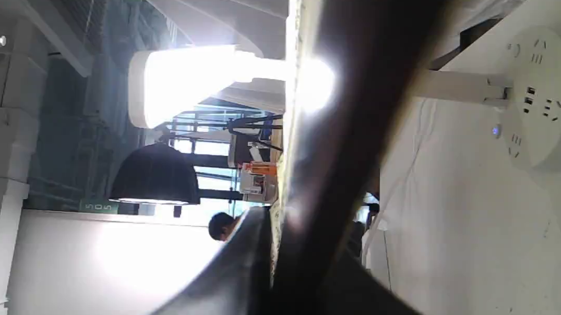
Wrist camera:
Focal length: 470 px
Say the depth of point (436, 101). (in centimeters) 74
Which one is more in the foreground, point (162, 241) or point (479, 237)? point (479, 237)
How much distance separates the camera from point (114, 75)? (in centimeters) 561
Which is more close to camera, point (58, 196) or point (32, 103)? point (32, 103)
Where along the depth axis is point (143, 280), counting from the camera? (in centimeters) 404
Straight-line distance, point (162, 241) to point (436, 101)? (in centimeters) 378
